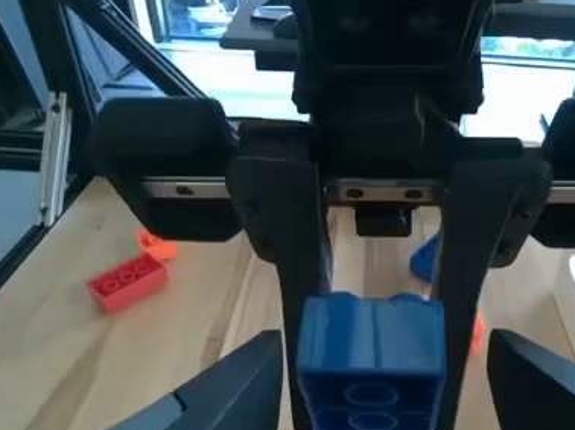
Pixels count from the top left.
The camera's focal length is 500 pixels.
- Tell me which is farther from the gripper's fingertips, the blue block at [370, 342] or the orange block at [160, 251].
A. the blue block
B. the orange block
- B. the orange block
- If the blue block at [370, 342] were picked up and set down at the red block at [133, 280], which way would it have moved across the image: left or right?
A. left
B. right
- A. left
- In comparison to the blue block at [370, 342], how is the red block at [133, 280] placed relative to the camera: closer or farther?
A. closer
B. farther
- B. farther
